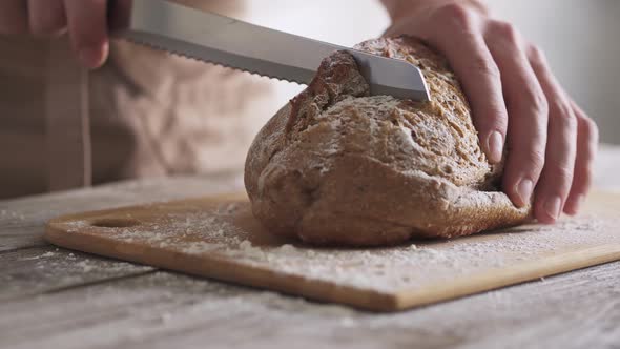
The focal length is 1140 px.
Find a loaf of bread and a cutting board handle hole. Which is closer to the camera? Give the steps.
Loaf of bread: pixel (375, 161), depth ≈ 57.1 cm
Cutting board handle hole: pixel (115, 223), depth ≈ 64.4 cm
Comparison: 57.1 < 64.4
Closer to the camera: loaf of bread
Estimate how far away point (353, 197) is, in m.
0.569
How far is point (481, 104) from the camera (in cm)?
63.3
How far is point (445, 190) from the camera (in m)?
0.581
